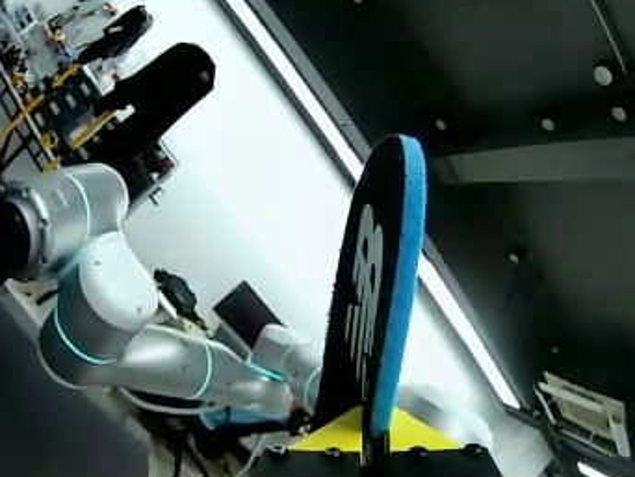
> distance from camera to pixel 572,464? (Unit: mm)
Relative to the camera, pixel 572,464 sits at a depth of 3762 mm.
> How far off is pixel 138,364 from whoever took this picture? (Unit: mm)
In camera coordinates, pixel 138,364 has a depth of 392 mm.
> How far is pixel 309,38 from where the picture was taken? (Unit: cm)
Pixel 309,38 lies at roughly 288.0 cm from the camera.
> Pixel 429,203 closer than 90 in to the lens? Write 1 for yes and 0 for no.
0
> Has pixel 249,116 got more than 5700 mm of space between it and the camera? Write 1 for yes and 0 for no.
0
